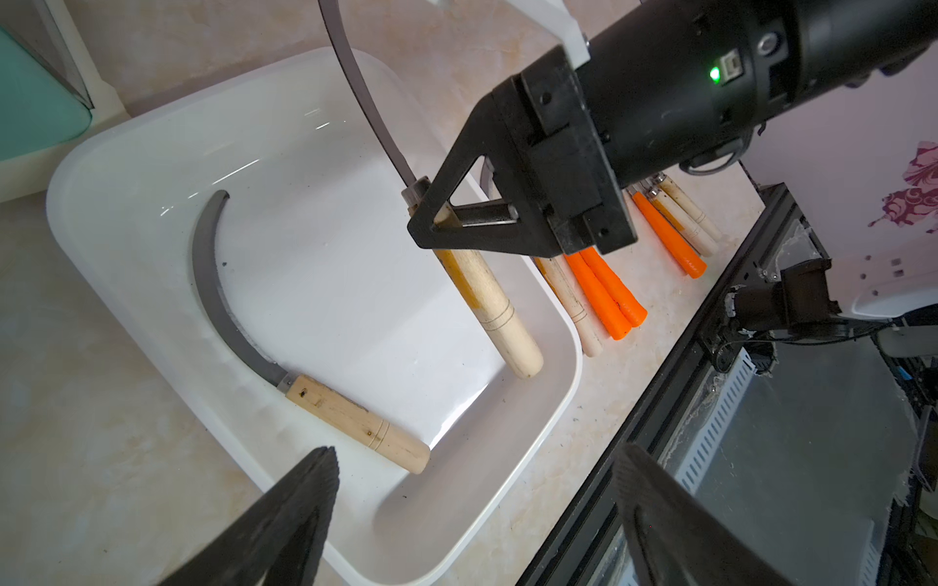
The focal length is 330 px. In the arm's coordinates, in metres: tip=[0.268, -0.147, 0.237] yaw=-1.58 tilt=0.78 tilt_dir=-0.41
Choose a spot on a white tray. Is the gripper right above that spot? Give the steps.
White tray: at (347, 302)
Where the gripper would land: (386, 396)
Error right in the image ≈ -0.040 m
Error up in the image ≈ 0.080 m
Image right, in the arm's axes = (cos(yaw), sin(yaw)) = (cos(-1.58), sin(-1.58)) = (-0.009, -1.000)
Image up, in the arm's axes = (-sin(yaw), cos(yaw)) = (1.000, -0.009)
Move = error right × image right + error up × image up = -0.040 × (-0.009, -1.000) + 0.080 × (1.000, -0.009) = (0.080, 0.039) m
Target = tip + move = (0.268, -0.147) + (0.080, 0.039) = (0.348, -0.108) m
Length of the move = √(0.080² + 0.039²) = 0.089 m
Lined up (within 0.02 m)? 0.089 ≥ 0.02, so no
